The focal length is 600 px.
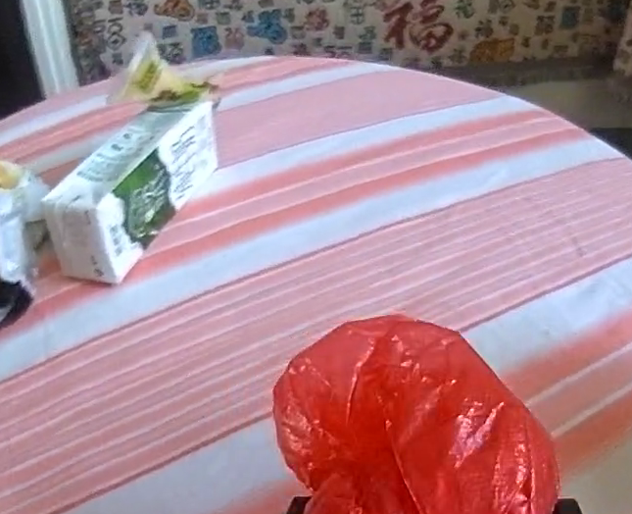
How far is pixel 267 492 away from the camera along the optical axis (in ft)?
0.67

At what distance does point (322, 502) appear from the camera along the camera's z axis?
0.328ft

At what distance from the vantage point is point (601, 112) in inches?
43.70

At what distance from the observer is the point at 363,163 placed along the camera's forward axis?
0.37m

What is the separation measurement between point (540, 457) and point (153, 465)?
0.16m

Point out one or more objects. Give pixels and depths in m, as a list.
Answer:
- striped desk [340,222]: 0.325 m
- knotted red bag [423,487]: 0.097 m
- milk carton [134,192]: 0.302 m

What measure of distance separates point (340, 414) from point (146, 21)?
89.1cm

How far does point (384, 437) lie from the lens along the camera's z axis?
0.350 ft

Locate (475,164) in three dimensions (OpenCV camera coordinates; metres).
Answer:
(0.098, -0.060, 0.366)

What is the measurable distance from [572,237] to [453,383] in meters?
0.22

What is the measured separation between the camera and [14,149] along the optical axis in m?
0.44

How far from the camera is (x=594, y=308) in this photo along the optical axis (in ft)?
0.86

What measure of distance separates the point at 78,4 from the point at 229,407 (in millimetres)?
811

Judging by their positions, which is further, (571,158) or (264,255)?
(571,158)

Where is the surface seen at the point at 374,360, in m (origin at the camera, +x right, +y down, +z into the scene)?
(0.012, 0.021, 0.121)

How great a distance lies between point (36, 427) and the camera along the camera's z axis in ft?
0.76

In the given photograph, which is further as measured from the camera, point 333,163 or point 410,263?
point 333,163

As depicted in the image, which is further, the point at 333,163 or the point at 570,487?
the point at 333,163
